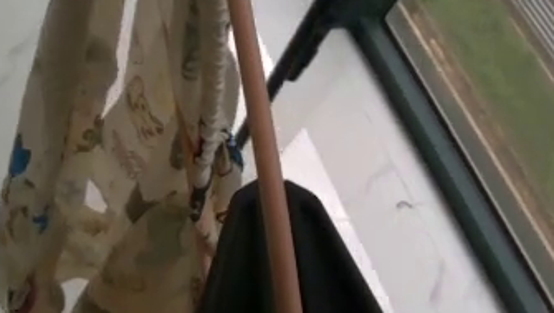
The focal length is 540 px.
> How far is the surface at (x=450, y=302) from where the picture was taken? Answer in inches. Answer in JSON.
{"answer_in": 49.6}
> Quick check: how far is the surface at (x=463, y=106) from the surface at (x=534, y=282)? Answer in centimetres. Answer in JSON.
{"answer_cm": 49.4}
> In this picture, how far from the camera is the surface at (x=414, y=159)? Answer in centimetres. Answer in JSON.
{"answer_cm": 145.4}
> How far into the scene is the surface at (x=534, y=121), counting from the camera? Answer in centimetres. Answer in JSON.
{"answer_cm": 136.6}
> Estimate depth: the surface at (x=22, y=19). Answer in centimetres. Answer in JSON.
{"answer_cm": 124.9}
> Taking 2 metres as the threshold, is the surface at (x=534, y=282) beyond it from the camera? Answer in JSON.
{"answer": false}
